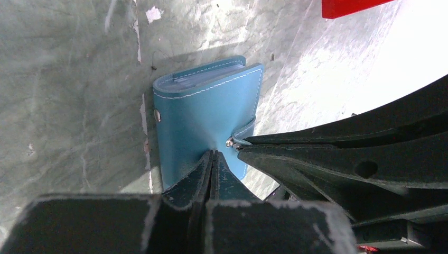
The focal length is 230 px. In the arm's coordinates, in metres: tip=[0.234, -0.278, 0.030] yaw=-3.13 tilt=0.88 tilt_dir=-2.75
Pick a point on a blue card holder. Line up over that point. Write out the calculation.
Blue card holder: at (206, 108)
Spot straight below the gripper: (192, 142)
Gap right in the image ~ -0.006 m, ignoring height (the point only appears right of the landing spot because of the viewpoint)
Gap up in the image ~ 0.038 m
Image right, in the arm's axes = (cos(yaw), sin(yaw)) = (cos(-3.13), sin(-3.13)) = (-1.000, -0.012)
Image up, in the arm's axes = (-sin(yaw), cos(yaw)) = (0.012, -1.000)
Move = gap right * image right + gap up * image up = -0.006 * (-1.000, -0.012) + 0.038 * (0.012, -1.000) = (0.006, -0.038) m
New position = tip + move = (0.234, -0.278) + (0.006, -0.038) = (0.240, -0.316) m
Distance to move = sqrt(0.006**2 + (-0.038)**2) = 0.038 m
Lined up to begin with (within 0.02 m)? 0.038 >= 0.02, so no
